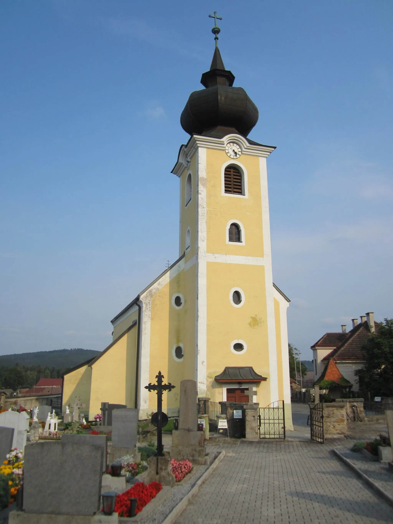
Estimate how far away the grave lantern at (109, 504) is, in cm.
603.1
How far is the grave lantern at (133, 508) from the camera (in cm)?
647.7
